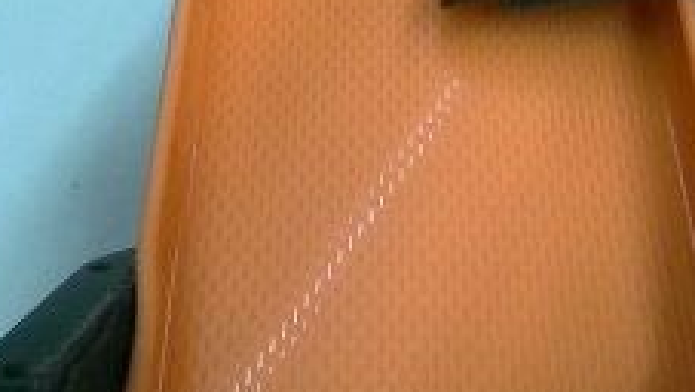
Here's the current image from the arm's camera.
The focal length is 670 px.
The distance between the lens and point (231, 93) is 9.3 centimeters.
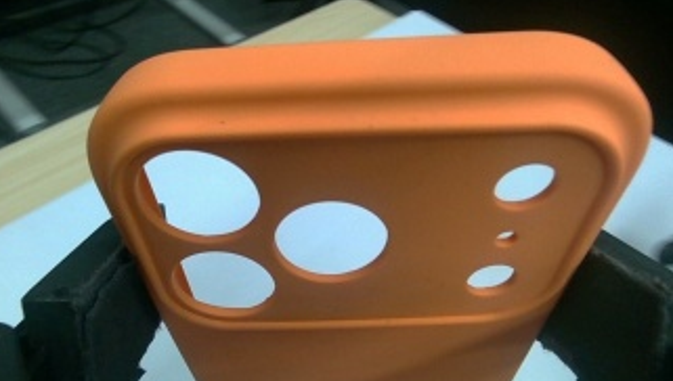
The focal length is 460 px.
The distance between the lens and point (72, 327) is 6.3 centimeters.
